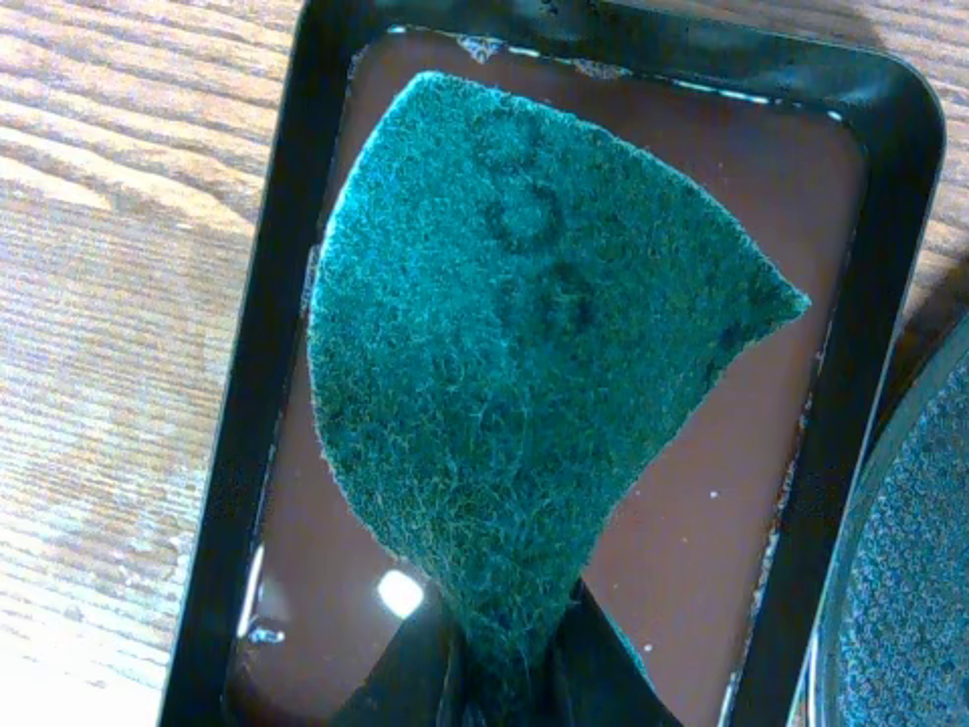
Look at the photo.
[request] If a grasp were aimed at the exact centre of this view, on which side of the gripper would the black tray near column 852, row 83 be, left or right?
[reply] right
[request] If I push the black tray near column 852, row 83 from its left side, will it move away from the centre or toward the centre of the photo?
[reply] away from the centre
